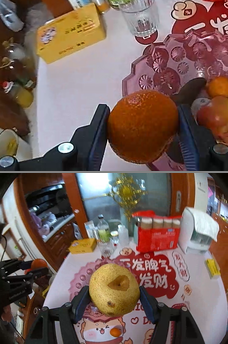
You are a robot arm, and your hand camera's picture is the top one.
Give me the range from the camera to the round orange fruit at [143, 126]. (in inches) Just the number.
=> 4.1
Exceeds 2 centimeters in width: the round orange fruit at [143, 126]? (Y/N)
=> Y
